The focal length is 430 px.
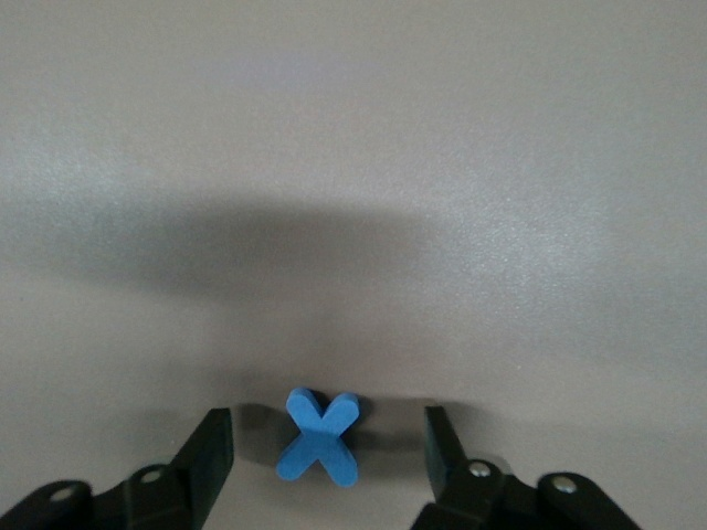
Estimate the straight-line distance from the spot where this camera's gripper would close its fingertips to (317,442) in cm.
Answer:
1.3

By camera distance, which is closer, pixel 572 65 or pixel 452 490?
pixel 452 490

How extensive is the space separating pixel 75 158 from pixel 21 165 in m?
0.020

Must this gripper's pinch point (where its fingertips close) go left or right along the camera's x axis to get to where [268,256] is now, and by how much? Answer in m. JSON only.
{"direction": "left", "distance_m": 0.021}

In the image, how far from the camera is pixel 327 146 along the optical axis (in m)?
0.152

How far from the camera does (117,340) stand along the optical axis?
0.516ft

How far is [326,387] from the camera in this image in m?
0.157

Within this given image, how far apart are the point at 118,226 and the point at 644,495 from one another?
0.217 m

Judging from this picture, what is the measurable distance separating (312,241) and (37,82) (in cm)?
11.3

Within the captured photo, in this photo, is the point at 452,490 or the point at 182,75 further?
the point at 182,75

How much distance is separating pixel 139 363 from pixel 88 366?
0.063 ft

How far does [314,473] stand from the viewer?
0.521ft

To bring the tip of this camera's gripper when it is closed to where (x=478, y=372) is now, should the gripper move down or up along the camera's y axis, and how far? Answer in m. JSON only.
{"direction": "up", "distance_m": 0.021}

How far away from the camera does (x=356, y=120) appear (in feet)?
0.495

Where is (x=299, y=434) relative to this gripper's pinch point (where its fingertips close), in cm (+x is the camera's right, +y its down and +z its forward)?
(-0.9, 0.1, -1.0)

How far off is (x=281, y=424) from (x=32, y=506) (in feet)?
0.250

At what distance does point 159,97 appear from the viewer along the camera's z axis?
15.1 cm

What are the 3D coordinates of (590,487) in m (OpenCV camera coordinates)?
(0.056, 0.053, 0.101)

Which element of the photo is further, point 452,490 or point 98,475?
point 98,475

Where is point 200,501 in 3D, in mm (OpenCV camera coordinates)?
(-45, 68, 122)

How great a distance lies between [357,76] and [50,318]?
0.469ft

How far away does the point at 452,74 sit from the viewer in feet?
0.489

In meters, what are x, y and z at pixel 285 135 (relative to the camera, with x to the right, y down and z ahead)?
(-0.025, -0.047, 0.151)

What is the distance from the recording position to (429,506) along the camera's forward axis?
0.294 ft

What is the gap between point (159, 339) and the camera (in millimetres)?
157
